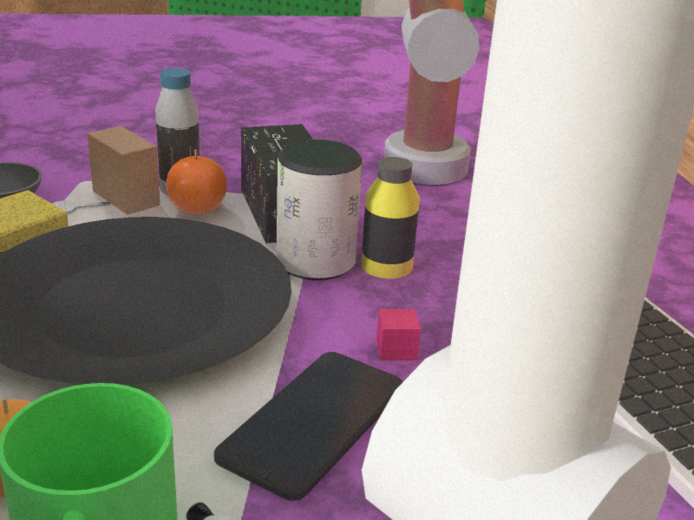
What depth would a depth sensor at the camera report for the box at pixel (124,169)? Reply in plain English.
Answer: The depth at the box at pixel (124,169) is 86.2 centimeters.
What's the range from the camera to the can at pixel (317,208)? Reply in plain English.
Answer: From the lens, the can at pixel (317,208) is about 75.3 centimeters away.
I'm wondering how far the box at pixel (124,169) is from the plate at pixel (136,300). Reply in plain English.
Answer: Going straight from the plate at pixel (136,300) to the box at pixel (124,169) covers 17.8 centimeters.
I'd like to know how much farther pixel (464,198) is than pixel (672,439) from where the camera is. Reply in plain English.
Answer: The difference in camera distance, pixel (464,198) minus pixel (672,439), is 36.7 centimeters.
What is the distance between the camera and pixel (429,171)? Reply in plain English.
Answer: Seen from the camera, pixel (429,171) lies at a depth of 97.9 centimeters.
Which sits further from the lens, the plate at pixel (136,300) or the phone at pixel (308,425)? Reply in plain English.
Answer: For the phone at pixel (308,425) versus the plate at pixel (136,300), the deeper object is the plate.
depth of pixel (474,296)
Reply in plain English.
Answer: The depth of pixel (474,296) is 27.5 centimeters.
